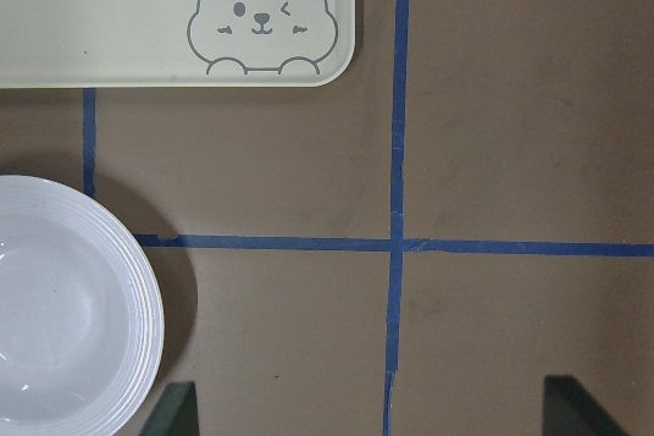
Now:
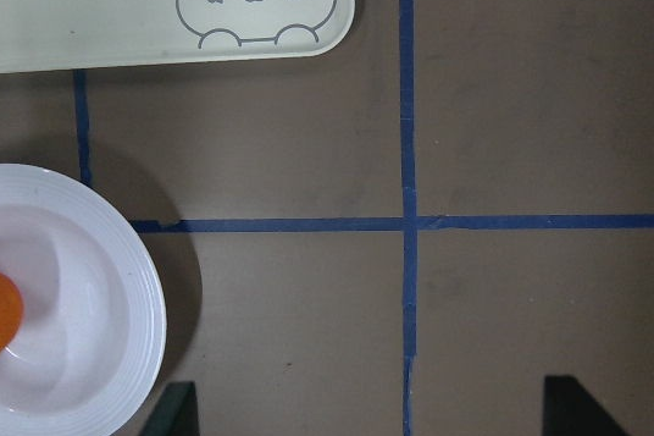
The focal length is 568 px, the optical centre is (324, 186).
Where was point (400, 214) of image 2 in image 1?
[388, 236]
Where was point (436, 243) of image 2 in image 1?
[419, 264]
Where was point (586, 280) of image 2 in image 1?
[555, 302]
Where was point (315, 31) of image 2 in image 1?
[316, 63]
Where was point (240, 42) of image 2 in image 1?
[246, 70]
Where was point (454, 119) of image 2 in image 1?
[440, 150]
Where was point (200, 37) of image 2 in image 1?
[209, 64]
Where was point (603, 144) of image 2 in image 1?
[573, 179]
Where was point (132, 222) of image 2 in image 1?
[134, 235]
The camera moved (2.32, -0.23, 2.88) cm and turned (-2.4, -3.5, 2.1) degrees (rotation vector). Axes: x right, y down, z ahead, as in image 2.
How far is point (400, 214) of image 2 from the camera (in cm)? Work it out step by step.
In image 1: (388, 236)
Lens distortion: small
Corrected for the turn = (388, 236) rotated by (2.4, 3.5, -2.1) degrees = (425, 209)
Shift in x = 425 − 400 = 25 px
Pixels from centre = 425 − 324 = 101 px
Depth = (focal length × move right − pixels from centre × move ahead) ÷ shift = (568 × 2.32 − 101 × 2.88) ÷ 25 = (1317.76 − 290.88) ÷ 25 = 1026.88 ÷ 25 = 41.1 cm
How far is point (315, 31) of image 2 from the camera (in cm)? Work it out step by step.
In image 1: (316, 63)
Lens distortion: small
Corrected for the turn = (316, 63) rotated by (2.4, 3.5, -2.1) degrees = (346, 37)
Shift in x = 346 − 315 = 31 px
Pixels from centre = 346 − 324 = 22 px
Depth = (focal length × move right − pixels from centre × move ahead) ÷ shift = (568 × 2.32 − 22 × 2.88) ÷ 31 = (1317.76 − 63.36) ÷ 31 = 1254.4 ÷ 31 = 40.5 cm
